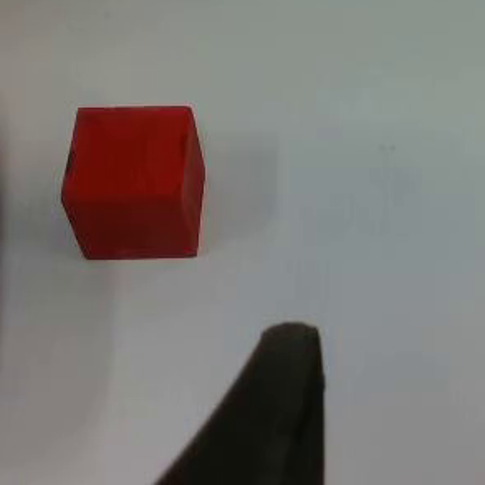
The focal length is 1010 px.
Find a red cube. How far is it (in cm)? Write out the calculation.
Pixel: (134, 181)
Edges: (133, 106), (133, 259)
Size in pixels = 259 - 106 = 153 px
Real size ~ 6.7 cm
Depth = focal length * real size / size in pixels = 1010 * 6.7 / 153 = 44.2 cm
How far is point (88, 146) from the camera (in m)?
0.415
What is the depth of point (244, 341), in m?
0.415
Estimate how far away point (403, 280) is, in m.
0.433
